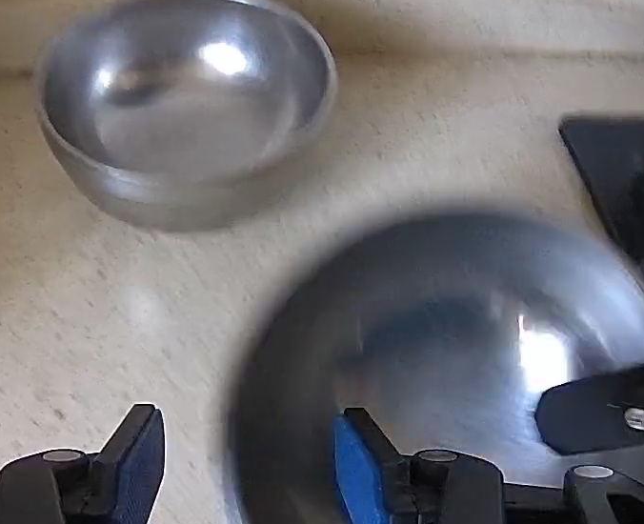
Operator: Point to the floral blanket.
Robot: Can't see any floral blanket.
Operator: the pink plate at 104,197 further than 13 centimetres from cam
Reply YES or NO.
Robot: Not in the image.
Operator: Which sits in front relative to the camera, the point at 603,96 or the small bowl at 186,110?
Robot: The small bowl at 186,110.
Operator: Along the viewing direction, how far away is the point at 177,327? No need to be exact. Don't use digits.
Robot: Twenty-five centimetres.
